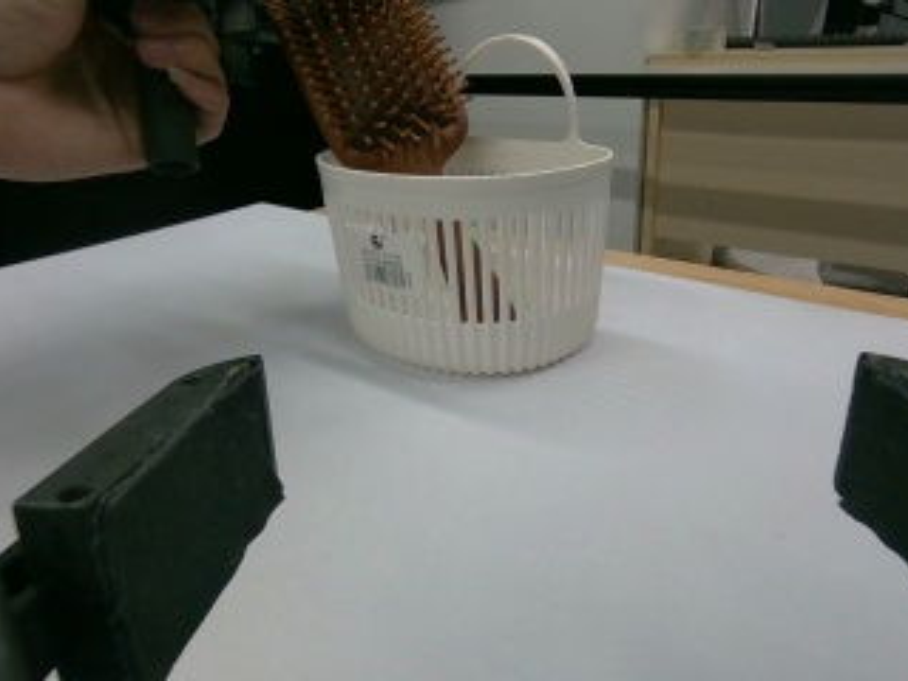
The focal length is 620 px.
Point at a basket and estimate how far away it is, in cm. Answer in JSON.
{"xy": [466, 245], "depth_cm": 27.7}
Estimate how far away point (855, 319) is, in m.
0.364
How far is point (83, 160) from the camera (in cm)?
29.1
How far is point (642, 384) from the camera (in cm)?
30.4
